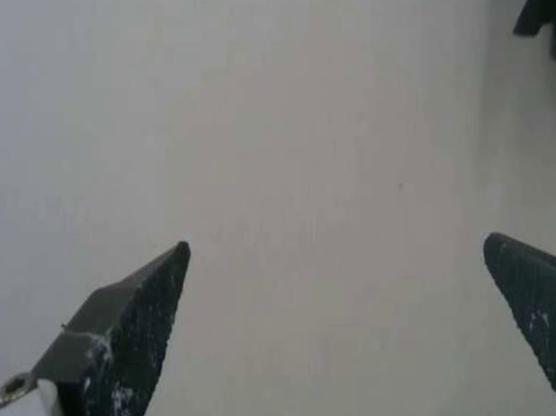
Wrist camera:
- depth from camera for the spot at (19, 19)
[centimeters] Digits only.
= 42.7
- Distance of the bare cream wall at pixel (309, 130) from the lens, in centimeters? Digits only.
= 40.0
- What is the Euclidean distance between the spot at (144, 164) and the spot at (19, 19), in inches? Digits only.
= 7.0
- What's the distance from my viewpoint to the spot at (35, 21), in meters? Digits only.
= 0.425
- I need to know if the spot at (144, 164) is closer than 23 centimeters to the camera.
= Nope.
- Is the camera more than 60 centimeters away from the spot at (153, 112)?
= Nope.
